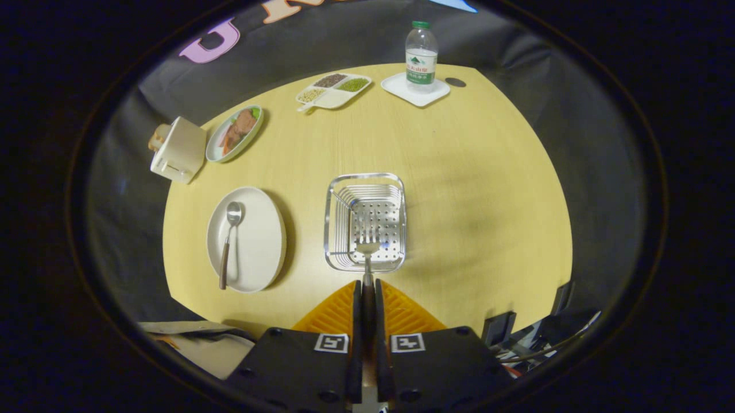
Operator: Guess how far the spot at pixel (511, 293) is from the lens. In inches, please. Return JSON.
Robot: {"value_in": 9.0}
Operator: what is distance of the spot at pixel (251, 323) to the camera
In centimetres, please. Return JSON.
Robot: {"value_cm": 27.7}
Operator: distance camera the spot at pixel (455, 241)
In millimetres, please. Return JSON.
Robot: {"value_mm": 262}
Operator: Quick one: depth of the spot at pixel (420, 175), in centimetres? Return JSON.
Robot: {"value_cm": 29.0}
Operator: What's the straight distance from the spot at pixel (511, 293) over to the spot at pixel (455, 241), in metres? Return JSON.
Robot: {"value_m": 0.164}
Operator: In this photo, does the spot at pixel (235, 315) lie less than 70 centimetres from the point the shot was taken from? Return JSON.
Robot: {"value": true}
